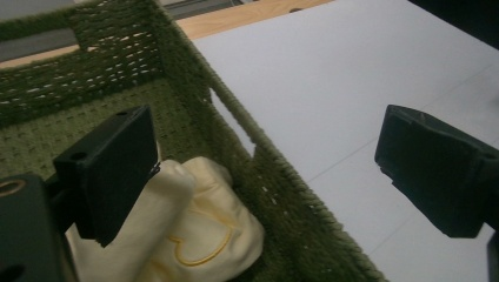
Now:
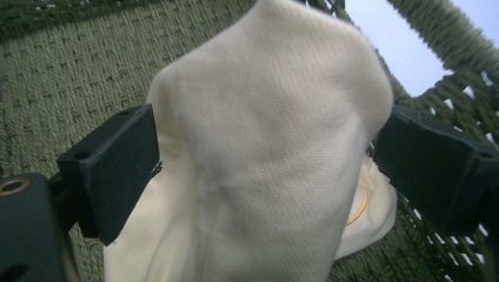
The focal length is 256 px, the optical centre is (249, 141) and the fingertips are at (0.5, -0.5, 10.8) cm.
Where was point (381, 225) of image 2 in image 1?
[245, 255]
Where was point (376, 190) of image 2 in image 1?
[241, 229]
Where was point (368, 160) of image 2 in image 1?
[238, 207]
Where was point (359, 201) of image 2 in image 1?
[219, 240]
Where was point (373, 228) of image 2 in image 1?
[235, 258]
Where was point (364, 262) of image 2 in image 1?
out of view
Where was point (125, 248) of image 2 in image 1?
out of view
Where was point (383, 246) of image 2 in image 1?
[267, 275]
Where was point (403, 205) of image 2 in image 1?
[277, 238]
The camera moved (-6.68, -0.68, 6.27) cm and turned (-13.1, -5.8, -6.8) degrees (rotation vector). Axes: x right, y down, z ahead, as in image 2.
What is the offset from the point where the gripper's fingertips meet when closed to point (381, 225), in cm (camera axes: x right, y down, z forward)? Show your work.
Same point in image 1: (245, 255)
Lens distortion: small
With the camera's turn undone = (245, 255) rotated by (13.1, 5.8, 6.8) degrees = (261, 191)
Disparity in x = 261 - 381 = -120 px
Pixels from centre = 261 - 249 = 12 px
Depth = (focal length * move right - pixels from centre * move ahead) / disparity = (256 * (-6.68) - 12 * 6.27) / (-120) = (-1710.08 - 75.24) / (-120) = -1785.32 / (-120) = 14.9 cm
Right of the camera = (x - centre x) * depth / focal length = (381 - 249) * 14.9 / 256 = 7.7 cm
Down from the camera = (y - centre y) * depth / focal length = (225 - 141) * 14.9 / 256 = 4.9 cm
From the fingertips = (right, down, depth) - fingertips = (7.7, 4.9, 14.9) - (0.5, -0.5, 10.8) = (7.2, 5.4, 4.1) cm
Is that point where the fingertips would close? no
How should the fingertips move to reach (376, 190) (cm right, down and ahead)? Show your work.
Same point in image 1: (241, 229)
Lens distortion: small
With the camera's turn undone = (241, 229) rotated by (13.1, 5.8, 6.8) degrees = (260, 167)
Disparity in x = 260 - 376 = -116 px
Pixels from centre = 260 - 249 = 11 px
Depth = (focal length * move right - pixels from centre * move ahead) / disparity = (256 * (-6.68) - 11 * 6.27) / (-116) = (-1710.08 - 68.97) / (-116) = -1779.05 / (-116) = 15.3 cm
Right of the camera = (x - centre x) * depth / focal length = (376 - 249) * 15.3 / 256 = 7.6 cm
Down from the camera = (y - centre y) * depth / focal length = (190 - 141) * 15.3 / 256 = 2.9 cm
From the fingertips = (right, down, depth) - fingertips = (7.6, 2.9, 15.3) - (0.5, -0.5, 10.8) = (7.1, 3.4, 4.5) cm
Is that point where the fingertips would close? no
